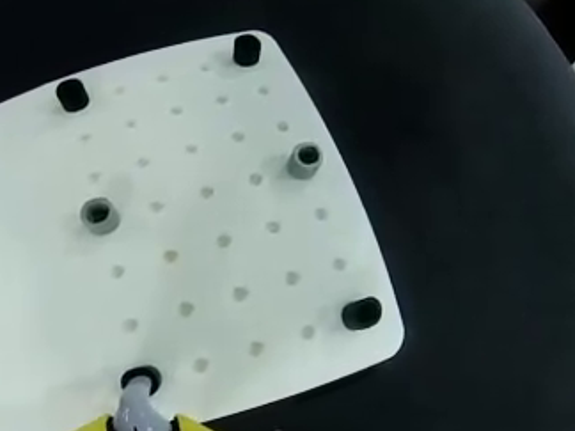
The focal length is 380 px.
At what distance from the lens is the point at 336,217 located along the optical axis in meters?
0.147

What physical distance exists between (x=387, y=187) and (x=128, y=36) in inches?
5.65

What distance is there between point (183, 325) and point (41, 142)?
97 millimetres

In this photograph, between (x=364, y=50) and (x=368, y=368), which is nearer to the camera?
(x=368, y=368)

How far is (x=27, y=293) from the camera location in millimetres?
110

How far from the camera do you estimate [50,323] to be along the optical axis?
0.355ft

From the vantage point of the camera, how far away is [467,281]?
0.160 meters

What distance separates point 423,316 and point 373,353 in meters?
0.031

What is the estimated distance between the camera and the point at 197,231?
13.2 centimetres

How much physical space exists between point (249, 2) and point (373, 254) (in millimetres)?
151

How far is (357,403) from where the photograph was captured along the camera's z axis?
0.427ft

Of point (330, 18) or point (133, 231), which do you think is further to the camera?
point (330, 18)

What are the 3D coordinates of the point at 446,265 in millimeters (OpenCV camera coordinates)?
(74, 18, 160)

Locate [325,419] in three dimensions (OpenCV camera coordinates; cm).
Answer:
(1.9, 7.3, 12.5)

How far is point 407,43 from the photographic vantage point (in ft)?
0.683

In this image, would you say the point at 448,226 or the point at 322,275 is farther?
the point at 448,226

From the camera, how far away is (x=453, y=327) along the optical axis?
0.151m
